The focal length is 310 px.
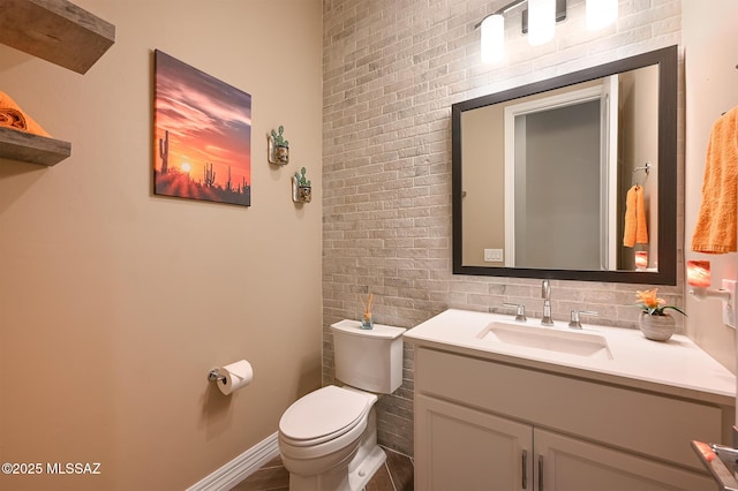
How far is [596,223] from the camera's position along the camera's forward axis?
4.63ft

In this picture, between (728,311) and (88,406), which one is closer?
(728,311)

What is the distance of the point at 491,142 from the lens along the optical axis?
1658 millimetres

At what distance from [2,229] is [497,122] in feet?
6.69

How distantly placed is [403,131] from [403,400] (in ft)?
5.41

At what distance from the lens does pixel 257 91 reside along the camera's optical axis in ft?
5.92

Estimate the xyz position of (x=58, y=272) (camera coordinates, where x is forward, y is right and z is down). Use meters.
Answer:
(1.11, -1.10, 0.10)

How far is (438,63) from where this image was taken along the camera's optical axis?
179 centimetres

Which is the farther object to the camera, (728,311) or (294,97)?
(294,97)

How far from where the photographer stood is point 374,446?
6.30ft

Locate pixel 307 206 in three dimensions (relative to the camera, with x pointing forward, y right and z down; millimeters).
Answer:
(2170, -429, -269)

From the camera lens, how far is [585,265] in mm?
1428

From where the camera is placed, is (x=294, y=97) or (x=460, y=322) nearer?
(x=460, y=322)

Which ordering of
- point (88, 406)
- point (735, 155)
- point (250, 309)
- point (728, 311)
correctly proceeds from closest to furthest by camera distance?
point (735, 155) → point (728, 311) → point (88, 406) → point (250, 309)

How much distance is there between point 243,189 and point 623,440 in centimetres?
187

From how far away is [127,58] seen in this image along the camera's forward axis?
1.27 metres

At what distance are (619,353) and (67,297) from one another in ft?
6.42

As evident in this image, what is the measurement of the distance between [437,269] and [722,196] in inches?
46.1

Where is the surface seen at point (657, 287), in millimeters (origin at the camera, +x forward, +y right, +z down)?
(1282, 1187, 173)

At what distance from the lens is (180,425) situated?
4.78 feet

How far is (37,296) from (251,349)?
0.95 m

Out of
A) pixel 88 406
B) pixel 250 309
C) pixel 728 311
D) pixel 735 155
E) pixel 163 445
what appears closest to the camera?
pixel 735 155

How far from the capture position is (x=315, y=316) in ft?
7.34
